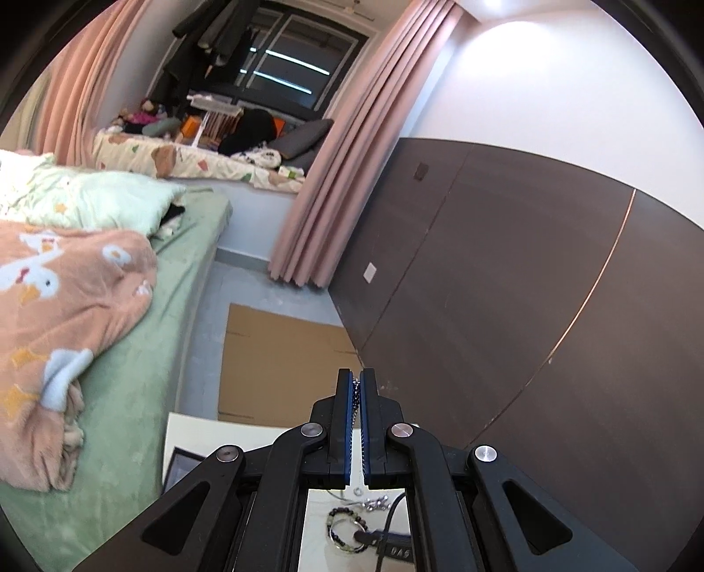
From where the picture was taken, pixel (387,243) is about 134.7 centimetres away.
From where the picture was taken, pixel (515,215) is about 72.5 centimetres away.
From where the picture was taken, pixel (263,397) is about 89.6 centimetres away.
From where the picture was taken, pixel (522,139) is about 72.2 centimetres away.
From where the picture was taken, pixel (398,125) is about 130.3 centimetres away.
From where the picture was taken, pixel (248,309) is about 129.4 centimetres away.
